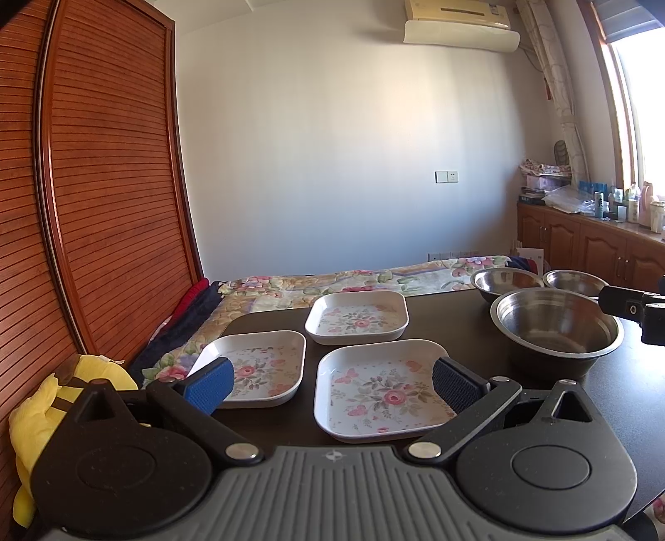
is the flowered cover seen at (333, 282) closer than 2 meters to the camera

yep

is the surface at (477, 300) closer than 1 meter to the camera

yep

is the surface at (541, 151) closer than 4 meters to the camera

yep

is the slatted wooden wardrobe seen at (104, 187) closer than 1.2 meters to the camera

yep

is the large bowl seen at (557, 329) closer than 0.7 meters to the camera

yep

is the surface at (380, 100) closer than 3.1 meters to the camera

yep

